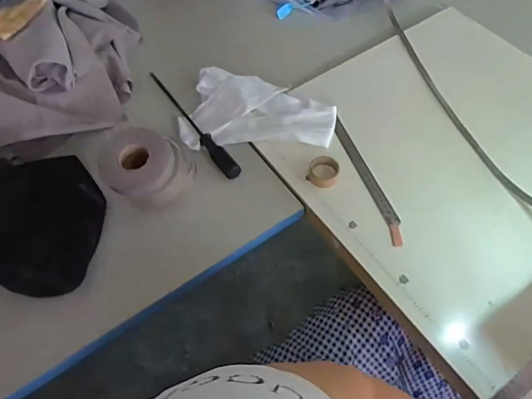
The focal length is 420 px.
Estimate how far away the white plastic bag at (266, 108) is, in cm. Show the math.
Edge pixels: (177, 119), (336, 116)
Physical size ≈ 26.0 cm
Size in the image = √((336 - 177)² + (119 - 116)²) = 159 px
Distance from the camera = focal length · physical size / size in the image = 420 · 26.0 / 159 = 68.7 cm
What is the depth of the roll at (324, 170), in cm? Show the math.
Edge pixels: (307, 172), (339, 172)
Physical size ≈ 4.8 cm
Size in the image = 339 - 307 = 32 px
Distance from the camera = focal length · physical size / size in the image = 420 · 4.8 / 32 = 63.0 cm
